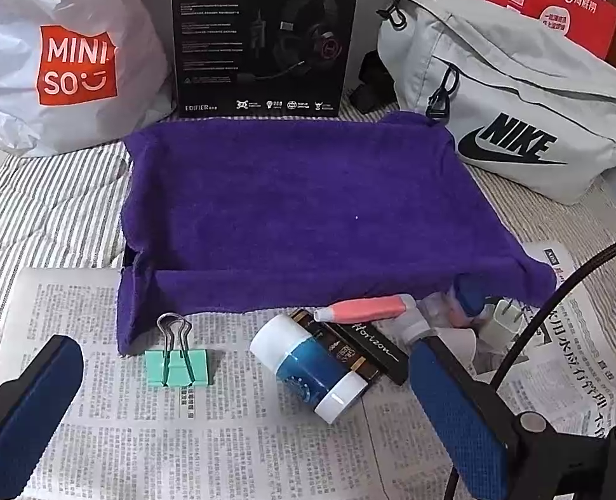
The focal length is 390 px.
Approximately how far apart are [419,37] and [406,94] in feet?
0.26

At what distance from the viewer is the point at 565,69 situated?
0.38m

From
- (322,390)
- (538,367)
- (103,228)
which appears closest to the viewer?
(322,390)

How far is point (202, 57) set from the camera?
0.40 metres

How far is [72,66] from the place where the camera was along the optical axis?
292 mm

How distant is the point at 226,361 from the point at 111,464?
0.351ft

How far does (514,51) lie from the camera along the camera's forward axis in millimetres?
382

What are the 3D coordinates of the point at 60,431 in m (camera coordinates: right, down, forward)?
(-0.157, 0.124, 0.199)

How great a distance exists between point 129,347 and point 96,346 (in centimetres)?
2.5

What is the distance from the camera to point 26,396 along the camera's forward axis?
0.07m

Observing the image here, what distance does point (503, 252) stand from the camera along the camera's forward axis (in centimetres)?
32.1

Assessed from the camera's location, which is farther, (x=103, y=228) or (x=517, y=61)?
(x=517, y=61)

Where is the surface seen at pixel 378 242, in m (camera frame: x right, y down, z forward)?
(0.063, -0.006, 0.346)

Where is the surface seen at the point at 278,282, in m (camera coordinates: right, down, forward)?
(-0.020, 0.023, 0.270)

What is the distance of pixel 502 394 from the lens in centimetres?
26.3

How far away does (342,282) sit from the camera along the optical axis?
0.915 ft

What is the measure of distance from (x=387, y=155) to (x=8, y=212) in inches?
16.60

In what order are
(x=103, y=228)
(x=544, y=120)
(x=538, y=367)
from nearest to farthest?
(x=538, y=367), (x=103, y=228), (x=544, y=120)

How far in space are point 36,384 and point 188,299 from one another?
196mm

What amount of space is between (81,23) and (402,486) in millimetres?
433

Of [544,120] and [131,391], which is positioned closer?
[131,391]

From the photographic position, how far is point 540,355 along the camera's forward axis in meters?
0.29

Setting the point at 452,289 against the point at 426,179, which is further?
the point at 426,179
